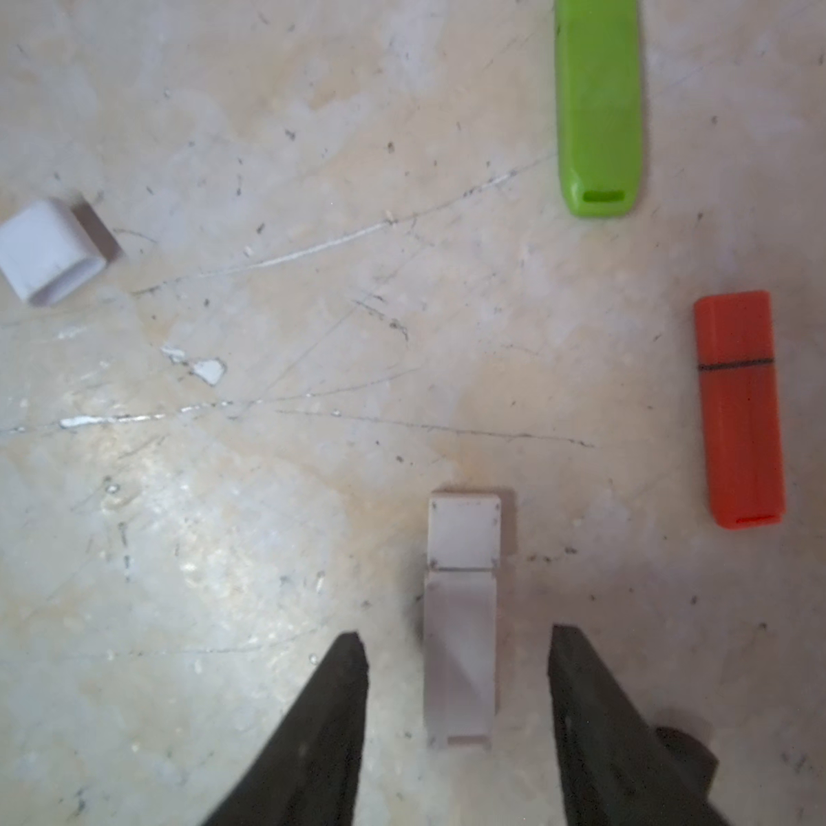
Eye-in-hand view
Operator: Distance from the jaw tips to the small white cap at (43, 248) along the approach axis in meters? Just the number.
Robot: 0.046
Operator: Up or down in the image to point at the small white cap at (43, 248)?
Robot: up
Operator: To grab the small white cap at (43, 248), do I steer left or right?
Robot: left
